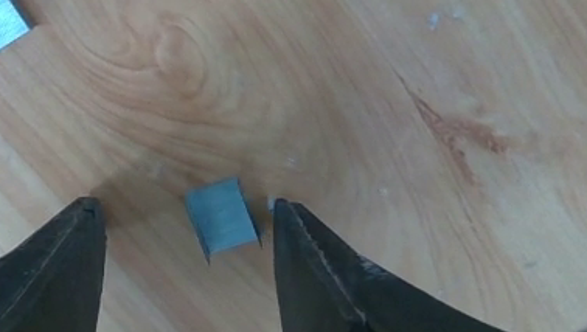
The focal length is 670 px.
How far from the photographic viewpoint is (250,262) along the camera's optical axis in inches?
6.18

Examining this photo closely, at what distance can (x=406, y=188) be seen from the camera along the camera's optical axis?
0.155 meters

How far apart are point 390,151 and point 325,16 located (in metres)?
0.033

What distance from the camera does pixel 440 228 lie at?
0.523ft

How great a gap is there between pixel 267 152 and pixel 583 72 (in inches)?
2.70

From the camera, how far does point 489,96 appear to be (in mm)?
149

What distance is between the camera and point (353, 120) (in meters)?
0.147

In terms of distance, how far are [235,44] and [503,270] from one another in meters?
0.083

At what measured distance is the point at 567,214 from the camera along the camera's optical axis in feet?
0.531

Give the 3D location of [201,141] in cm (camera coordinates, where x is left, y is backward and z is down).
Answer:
(2.1, -14.5, -0.5)

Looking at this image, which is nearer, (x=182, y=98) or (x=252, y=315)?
(x=182, y=98)

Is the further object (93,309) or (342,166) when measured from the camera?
(342,166)

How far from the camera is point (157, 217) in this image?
15.0 cm

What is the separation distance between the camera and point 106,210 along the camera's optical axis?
148mm

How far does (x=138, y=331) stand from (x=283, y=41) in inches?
3.06

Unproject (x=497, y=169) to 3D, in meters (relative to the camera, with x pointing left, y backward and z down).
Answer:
(-0.044, -0.156, 0.001)

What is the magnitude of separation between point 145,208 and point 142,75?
0.031 meters

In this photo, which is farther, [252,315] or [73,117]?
[252,315]

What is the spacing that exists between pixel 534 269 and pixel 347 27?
0.243 feet

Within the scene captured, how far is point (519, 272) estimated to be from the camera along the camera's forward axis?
16.6 cm

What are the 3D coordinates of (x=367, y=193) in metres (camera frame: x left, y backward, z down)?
(-0.016, -0.154, 0.006)
